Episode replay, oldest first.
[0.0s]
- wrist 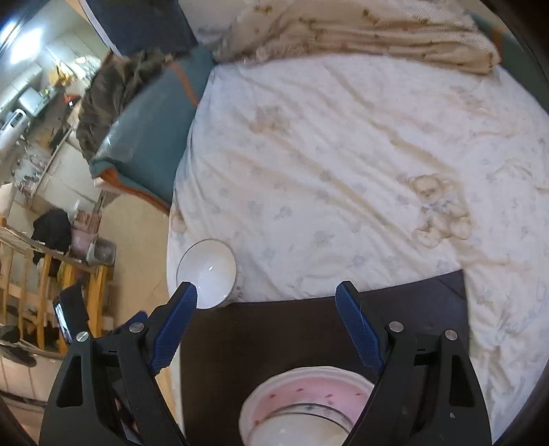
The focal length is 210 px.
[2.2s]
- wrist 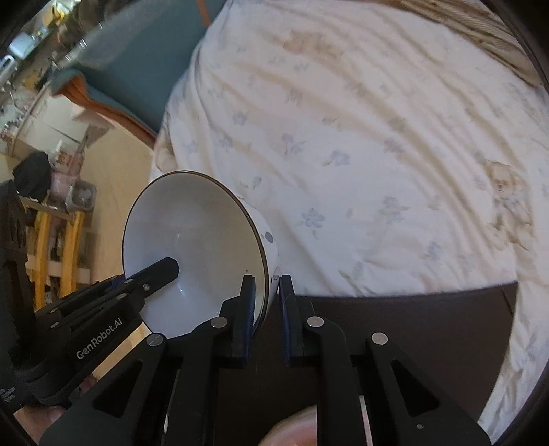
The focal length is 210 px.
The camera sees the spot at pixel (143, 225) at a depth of 12.1 centimetres.
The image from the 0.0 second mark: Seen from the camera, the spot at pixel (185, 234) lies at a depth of 41.4 centimetres.
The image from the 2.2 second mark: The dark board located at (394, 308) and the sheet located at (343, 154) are 17.5 centimetres apart.
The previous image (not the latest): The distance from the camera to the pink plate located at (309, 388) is 21.6 centimetres.
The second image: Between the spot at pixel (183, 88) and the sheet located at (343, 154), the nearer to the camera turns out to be the sheet located at (343, 154).
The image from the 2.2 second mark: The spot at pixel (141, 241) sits 12.5 centimetres from the camera.
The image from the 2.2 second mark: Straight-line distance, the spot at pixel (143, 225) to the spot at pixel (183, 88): 30.8 centimetres.
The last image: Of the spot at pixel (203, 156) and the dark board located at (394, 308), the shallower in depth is the dark board located at (394, 308).
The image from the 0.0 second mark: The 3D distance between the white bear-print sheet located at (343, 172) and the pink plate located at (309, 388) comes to 34.3 centimetres.
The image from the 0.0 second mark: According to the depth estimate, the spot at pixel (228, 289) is 32.3 centimetres from the camera.
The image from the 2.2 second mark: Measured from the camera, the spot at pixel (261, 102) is 25.4 centimetres away.
